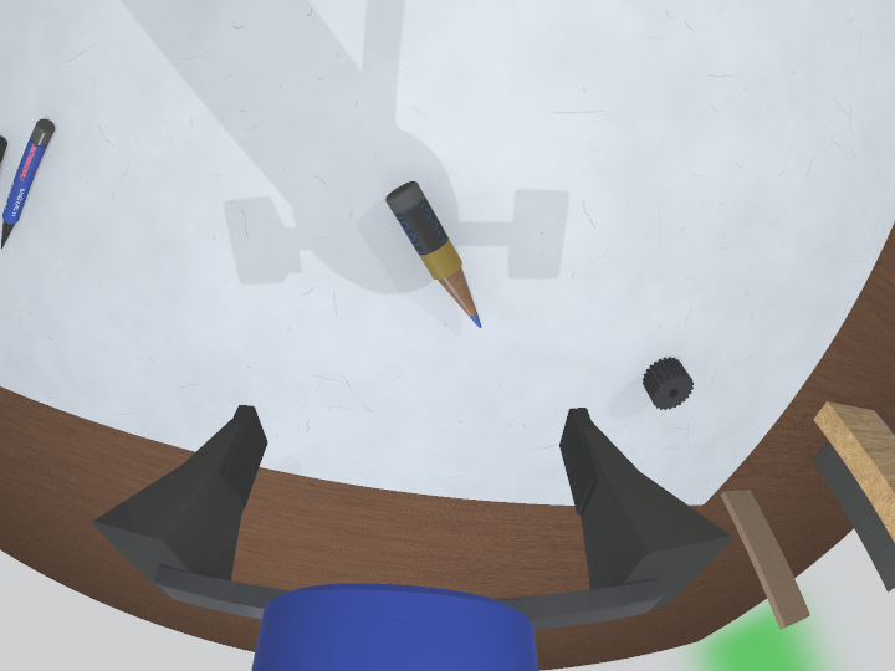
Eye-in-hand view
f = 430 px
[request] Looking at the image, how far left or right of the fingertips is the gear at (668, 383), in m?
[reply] right: 0.162
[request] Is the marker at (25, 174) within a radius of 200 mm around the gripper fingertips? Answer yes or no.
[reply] no
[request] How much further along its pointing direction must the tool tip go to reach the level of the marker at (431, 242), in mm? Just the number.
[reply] 96
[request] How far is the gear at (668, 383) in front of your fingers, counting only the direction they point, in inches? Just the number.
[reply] 3.8
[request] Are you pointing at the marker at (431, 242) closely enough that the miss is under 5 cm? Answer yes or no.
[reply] yes
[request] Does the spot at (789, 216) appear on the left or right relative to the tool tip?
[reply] right
